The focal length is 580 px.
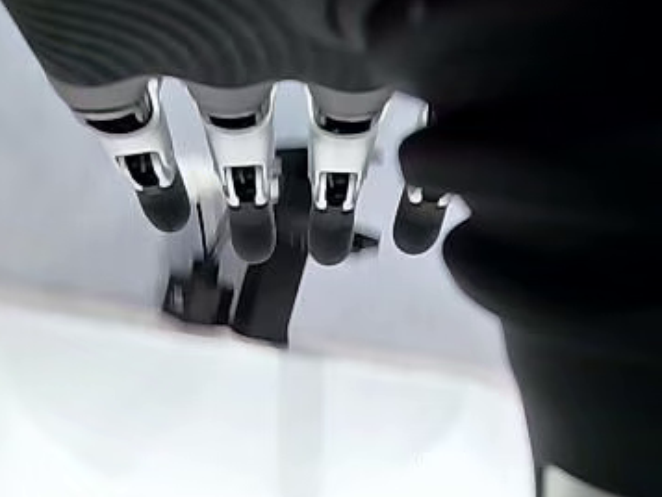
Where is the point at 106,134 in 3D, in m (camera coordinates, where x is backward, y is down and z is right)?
(-0.132, -0.025, -0.050)

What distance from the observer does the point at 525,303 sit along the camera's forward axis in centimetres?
6.9

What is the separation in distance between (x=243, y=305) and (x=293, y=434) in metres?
0.13

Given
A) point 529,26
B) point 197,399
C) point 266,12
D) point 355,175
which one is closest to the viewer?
point 529,26

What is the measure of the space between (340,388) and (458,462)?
5.01 inches

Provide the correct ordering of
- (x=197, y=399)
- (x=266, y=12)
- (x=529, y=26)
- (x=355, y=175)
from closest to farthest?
(x=529, y=26) → (x=266, y=12) → (x=355, y=175) → (x=197, y=399)

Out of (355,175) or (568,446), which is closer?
(568,446)

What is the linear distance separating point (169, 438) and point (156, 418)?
0.02 meters

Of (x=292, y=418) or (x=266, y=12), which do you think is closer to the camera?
(x=266, y=12)

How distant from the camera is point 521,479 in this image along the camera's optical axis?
46.7 centimetres

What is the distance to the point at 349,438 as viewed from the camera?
49.3 cm

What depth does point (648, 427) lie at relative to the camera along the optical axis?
6.9 cm

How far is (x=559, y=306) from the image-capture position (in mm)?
65

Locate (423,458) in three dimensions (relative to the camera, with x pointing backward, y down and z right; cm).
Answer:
(-51.7, 19.5, 8.6)

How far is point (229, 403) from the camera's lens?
0.44 m

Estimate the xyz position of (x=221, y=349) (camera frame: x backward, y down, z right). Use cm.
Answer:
(-44.3, 8.0, -8.6)

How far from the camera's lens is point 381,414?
51.1cm

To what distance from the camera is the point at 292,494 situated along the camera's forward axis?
44.2cm

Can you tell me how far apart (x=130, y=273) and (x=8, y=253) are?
0.10 m

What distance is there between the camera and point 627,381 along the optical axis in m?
0.07

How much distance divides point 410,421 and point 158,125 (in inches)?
17.38

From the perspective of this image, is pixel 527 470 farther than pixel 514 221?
Yes
